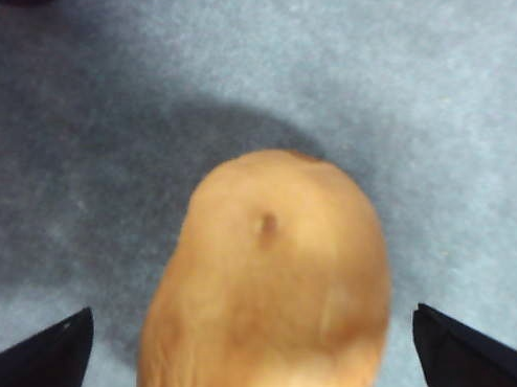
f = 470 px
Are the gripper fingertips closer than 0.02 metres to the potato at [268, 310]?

No.

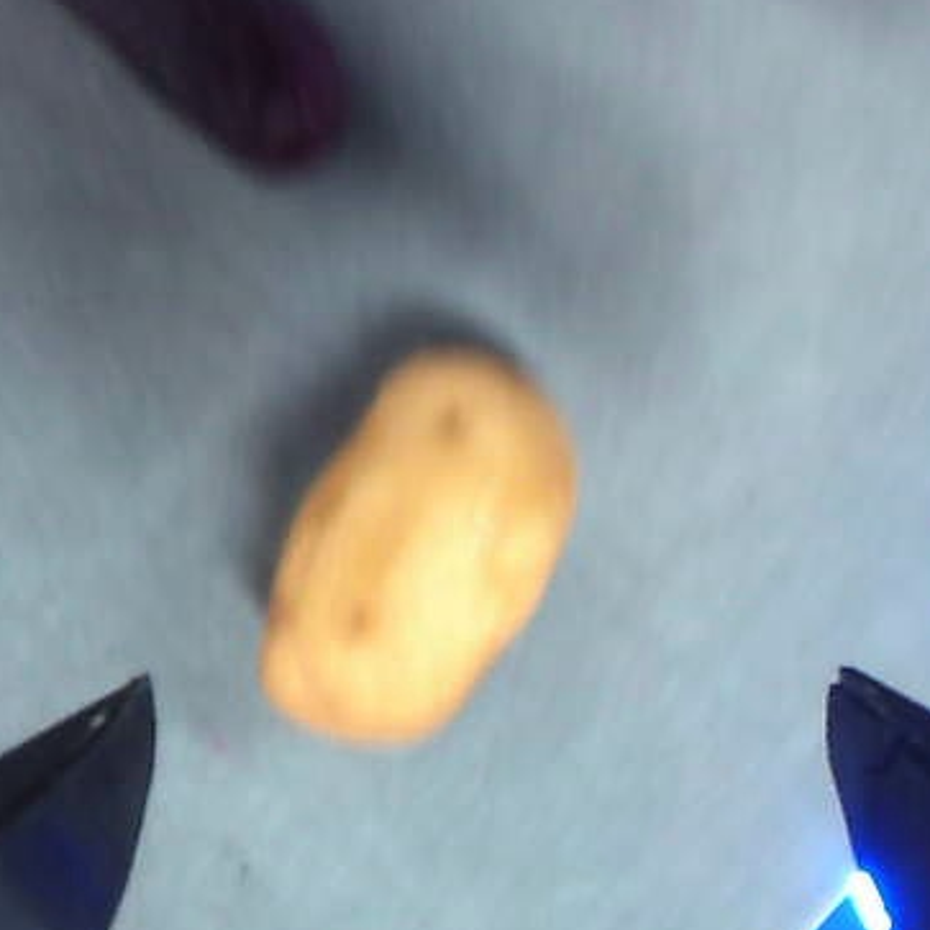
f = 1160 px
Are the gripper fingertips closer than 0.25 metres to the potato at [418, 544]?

Yes.

